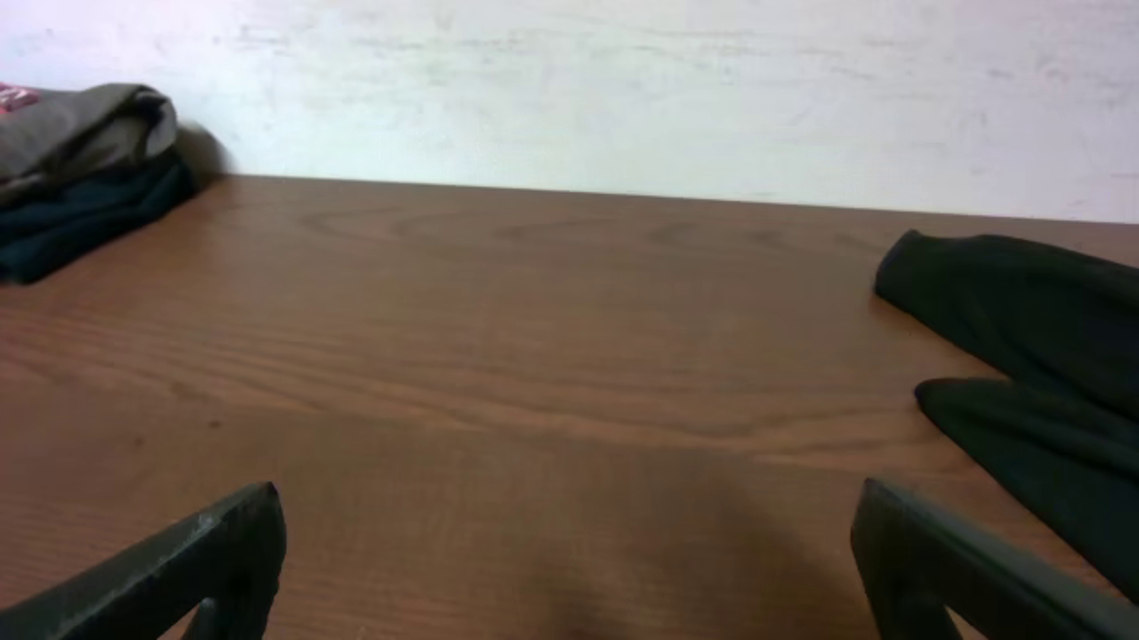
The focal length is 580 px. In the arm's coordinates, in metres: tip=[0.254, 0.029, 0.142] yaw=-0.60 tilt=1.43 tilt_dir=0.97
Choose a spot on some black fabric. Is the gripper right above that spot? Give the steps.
Black fabric: at (1029, 303)
Going straight down, the gripper lands: below the image
Error right in the image: about 0.316 m
Error up in the image: about 0.280 m
Image right, in the arm's axes = (cos(yaw), sin(yaw)) = (cos(-0.60), sin(-0.60)) = (0.825, -0.565)
Image up, in the arm's axes = (-sin(yaw), cos(yaw)) = (0.565, 0.825)
Move = error right * image right + error up * image up = 0.316 * (0.825, -0.565) + 0.280 * (0.565, 0.825) = (0.419, 0.052) m
New position = tip + move = (0.254, 0.029) + (0.419, 0.052) = (0.673, 0.081) m
Distance to move = sqrt(0.419^2 + 0.052^2) = 0.422 m
Lined up (within 0.02 m)? 0.422 >= 0.02, so no
